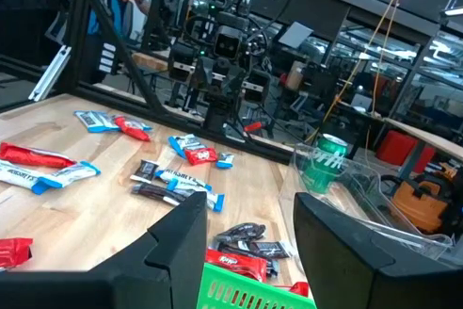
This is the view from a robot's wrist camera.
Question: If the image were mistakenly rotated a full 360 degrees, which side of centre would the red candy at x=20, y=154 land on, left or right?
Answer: left

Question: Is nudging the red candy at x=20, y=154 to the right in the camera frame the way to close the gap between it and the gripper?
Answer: yes

